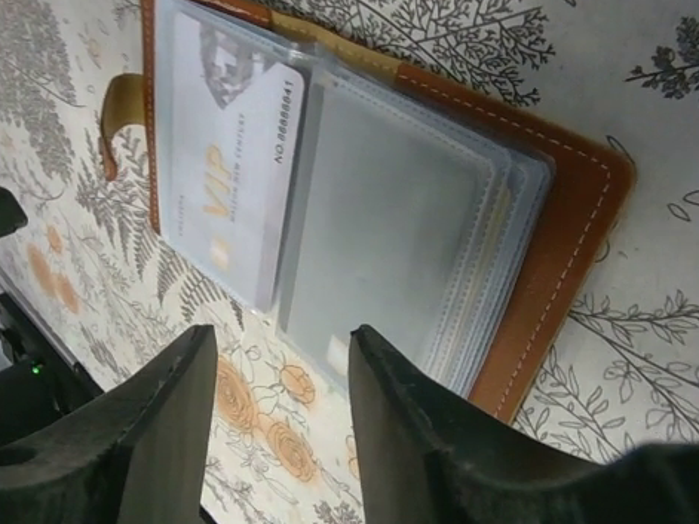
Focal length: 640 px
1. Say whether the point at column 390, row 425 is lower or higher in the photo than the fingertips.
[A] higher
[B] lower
[B] lower
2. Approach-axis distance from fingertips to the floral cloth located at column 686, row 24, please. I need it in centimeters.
1.7 cm
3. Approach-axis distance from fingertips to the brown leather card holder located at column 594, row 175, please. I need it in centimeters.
1.0 cm
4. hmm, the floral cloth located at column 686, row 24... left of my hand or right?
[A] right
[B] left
[A] right
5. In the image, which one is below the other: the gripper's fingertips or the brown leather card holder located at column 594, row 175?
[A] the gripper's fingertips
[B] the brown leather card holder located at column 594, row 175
[A] the gripper's fingertips
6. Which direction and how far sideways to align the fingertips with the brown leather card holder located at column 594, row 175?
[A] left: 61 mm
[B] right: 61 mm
[B] right: 61 mm
